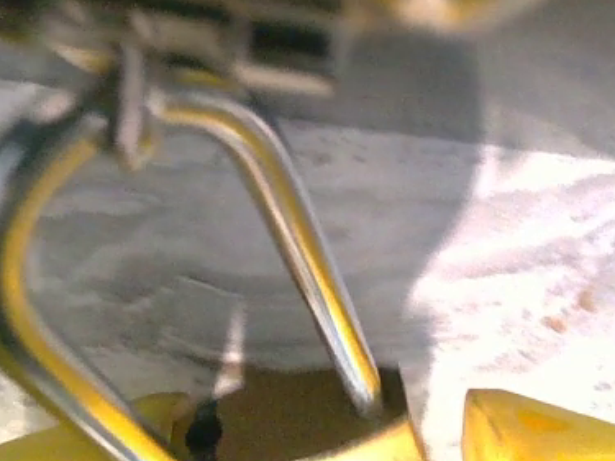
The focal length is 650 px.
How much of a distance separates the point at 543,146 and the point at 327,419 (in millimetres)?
60

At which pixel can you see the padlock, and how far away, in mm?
(305, 422), 91 mm

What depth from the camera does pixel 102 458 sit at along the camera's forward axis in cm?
7.3

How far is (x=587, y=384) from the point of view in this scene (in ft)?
0.399

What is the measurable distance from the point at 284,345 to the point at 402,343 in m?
0.020

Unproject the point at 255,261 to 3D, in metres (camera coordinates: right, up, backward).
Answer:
(-0.008, -0.005, -0.099)

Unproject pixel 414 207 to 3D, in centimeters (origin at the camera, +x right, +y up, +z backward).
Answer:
(1.8, 0.4, -10.7)

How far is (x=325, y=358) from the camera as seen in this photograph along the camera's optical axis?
0.342 feet

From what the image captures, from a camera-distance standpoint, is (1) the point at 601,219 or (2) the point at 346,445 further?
(1) the point at 601,219

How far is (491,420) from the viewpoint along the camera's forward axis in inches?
3.15

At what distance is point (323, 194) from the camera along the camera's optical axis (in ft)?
0.333

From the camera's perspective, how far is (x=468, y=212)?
4.33 inches

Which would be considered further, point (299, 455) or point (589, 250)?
point (589, 250)

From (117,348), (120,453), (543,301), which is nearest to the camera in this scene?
(120,453)

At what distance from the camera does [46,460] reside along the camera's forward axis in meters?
0.073

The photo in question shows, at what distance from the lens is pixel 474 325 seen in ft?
0.369

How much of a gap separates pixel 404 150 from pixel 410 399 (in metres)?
0.042
